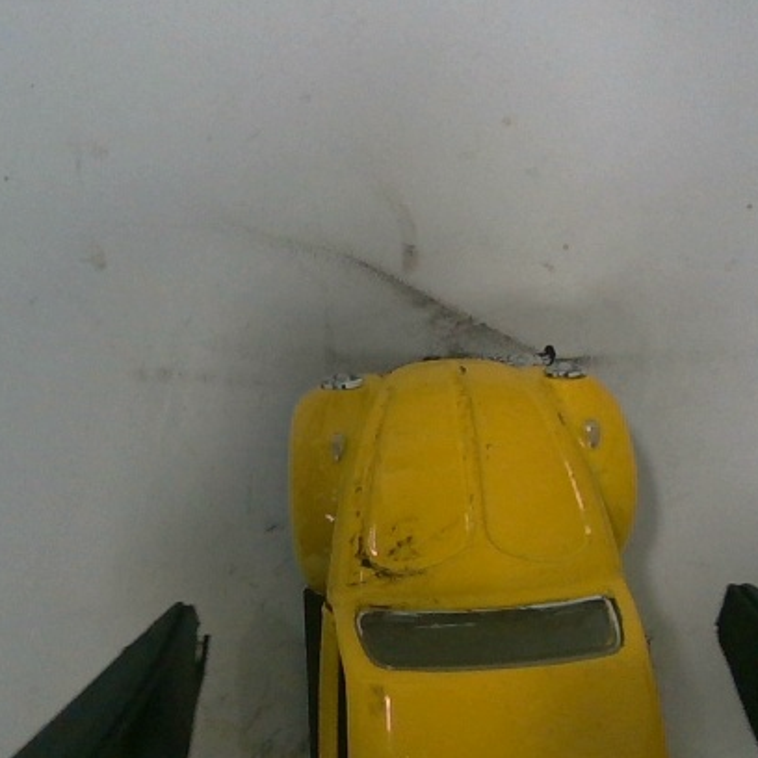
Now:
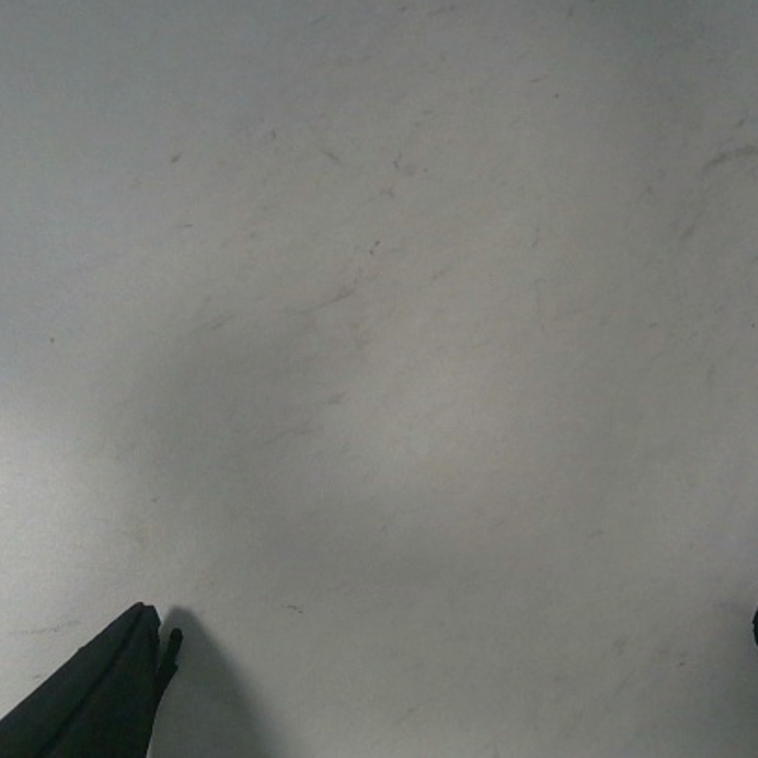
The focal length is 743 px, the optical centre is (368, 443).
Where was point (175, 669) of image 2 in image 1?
moved
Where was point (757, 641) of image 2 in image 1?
on the gripper
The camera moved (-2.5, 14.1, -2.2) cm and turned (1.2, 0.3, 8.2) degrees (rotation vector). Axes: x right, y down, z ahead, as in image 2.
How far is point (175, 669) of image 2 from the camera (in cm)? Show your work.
Match in image 1: it moved, so can't triangulate
Depth ≈ 9.9 cm
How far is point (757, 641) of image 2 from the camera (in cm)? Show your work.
Match in image 1: it moves with the camera, so can't triangulate
Depth ≈ 9.8 cm
